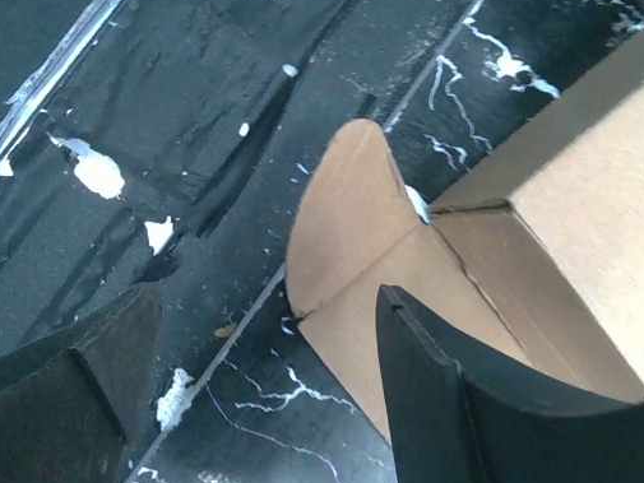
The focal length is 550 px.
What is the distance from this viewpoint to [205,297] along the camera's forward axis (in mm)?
204

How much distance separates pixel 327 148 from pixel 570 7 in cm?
10.6

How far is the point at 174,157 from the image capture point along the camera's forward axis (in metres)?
0.190

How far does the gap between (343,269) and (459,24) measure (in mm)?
100

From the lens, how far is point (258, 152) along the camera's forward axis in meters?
0.203

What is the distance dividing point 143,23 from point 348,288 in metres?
0.117

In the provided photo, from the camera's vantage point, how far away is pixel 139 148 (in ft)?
0.617

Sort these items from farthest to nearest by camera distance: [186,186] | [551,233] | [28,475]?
1. [186,186]
2. [551,233]
3. [28,475]

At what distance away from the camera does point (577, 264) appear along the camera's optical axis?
0.466 ft

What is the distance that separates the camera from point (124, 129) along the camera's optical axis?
0.613ft

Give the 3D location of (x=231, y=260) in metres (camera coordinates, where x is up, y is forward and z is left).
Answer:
(-0.007, 0.204, 0.034)

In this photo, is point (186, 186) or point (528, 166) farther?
point (186, 186)

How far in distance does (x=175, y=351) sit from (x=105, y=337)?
0.105m

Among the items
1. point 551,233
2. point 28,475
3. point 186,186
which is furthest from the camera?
point 186,186

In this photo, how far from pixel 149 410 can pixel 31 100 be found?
11.7 centimetres

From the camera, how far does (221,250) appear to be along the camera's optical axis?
0.664ft

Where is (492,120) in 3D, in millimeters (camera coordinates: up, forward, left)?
(45, 205, -62)

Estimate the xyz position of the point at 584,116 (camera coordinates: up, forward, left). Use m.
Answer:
(0.035, 0.157, -0.073)

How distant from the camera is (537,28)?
0.681 feet

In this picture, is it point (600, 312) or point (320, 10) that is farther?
point (320, 10)

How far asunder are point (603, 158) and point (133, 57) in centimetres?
15.0

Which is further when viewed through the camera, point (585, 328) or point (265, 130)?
point (265, 130)

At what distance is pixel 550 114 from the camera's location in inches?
7.53
